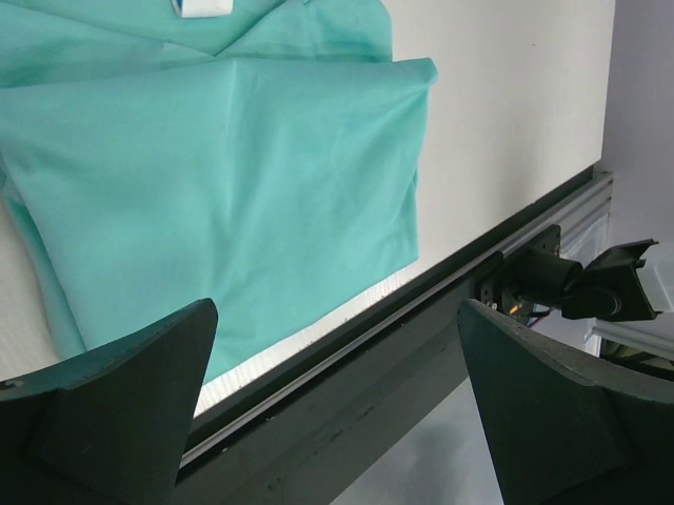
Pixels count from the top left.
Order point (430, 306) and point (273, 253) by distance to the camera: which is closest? In the depth comparison of point (430, 306) and point (273, 253), the closer one is point (273, 253).
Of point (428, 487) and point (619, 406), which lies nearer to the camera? Comparing point (428, 487) with point (619, 406), the nearer to the camera is point (619, 406).
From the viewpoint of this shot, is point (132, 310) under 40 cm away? yes
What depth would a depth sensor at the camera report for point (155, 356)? Point (155, 356) has a depth from the camera of 10 cm.
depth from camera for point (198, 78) In camera coordinates, point (198, 78) has a depth of 21 cm.
